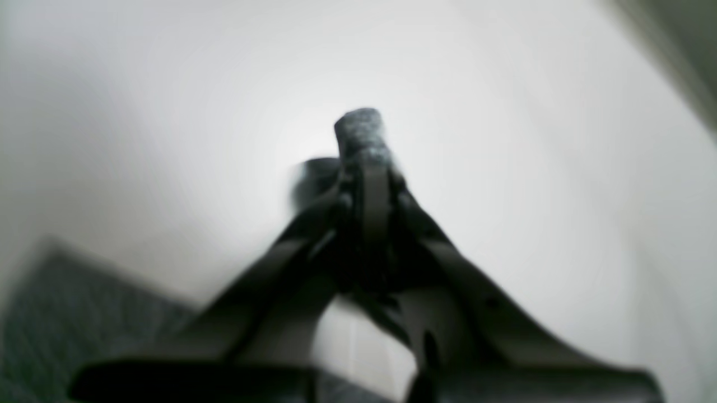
(1) The surface at (333, 80) vs the surface at (515, 78): is the first one nearer the camera?
Solution: yes
(2) The surface at (210, 157) vs the surface at (560, 19): is the first one nearer the camera?
Solution: yes
(3) The surface at (659, 262) vs the surface at (81, 351): is the first one nearer the camera?
Solution: no
(4) Checking: how far is the surface at (659, 262) from the surface at (254, 66)?
Solution: 15.0 inches
(5) Distance of the surface at (210, 157) relative to the surface at (333, 80)?
Solution: 3.3 inches
(6) Does the surface at (254, 66) fall at a range of less than 4 inches from the camera?
Solution: no
(7) Compute the norm of the vector from the surface at (515, 78) to the surface at (81, 351).
Solution: 12.5 inches
